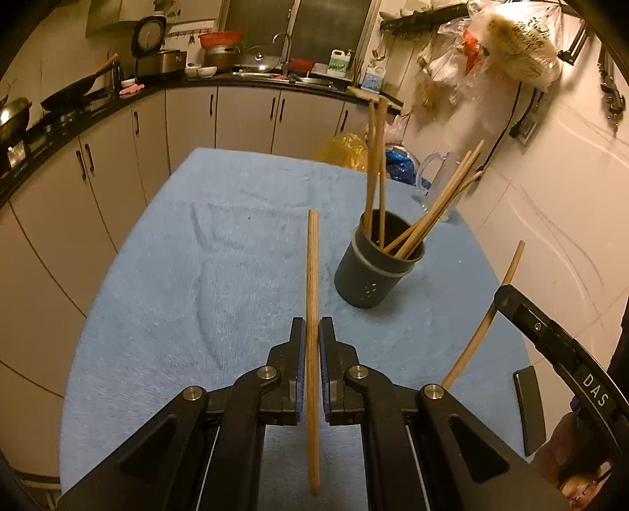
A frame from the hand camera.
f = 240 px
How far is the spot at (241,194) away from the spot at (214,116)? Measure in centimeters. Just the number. 117.1
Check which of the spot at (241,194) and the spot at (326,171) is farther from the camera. spot at (326,171)
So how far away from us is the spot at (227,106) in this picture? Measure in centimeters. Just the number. 113.3
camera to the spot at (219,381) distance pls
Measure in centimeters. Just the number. 20.5
